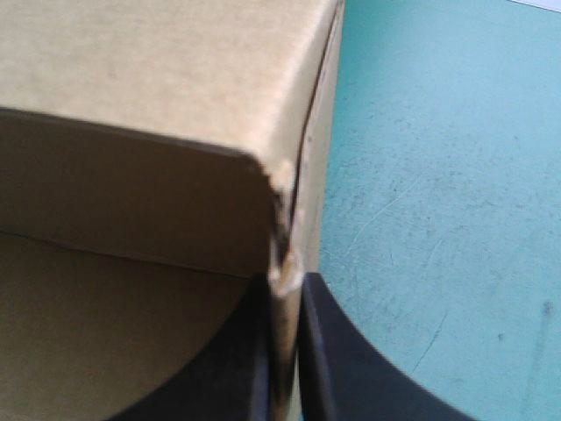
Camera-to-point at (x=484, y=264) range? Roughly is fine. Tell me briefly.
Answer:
About 284 mm from the camera.
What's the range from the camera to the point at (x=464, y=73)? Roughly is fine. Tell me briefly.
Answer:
405 mm from the camera.
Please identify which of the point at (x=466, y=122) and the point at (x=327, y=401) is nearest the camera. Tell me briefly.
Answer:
Should be the point at (x=327, y=401).
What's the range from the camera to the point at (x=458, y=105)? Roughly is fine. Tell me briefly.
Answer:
Roughly 378 mm.
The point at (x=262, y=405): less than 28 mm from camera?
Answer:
No.
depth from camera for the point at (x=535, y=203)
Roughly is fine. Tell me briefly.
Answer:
Estimated at 315 mm.
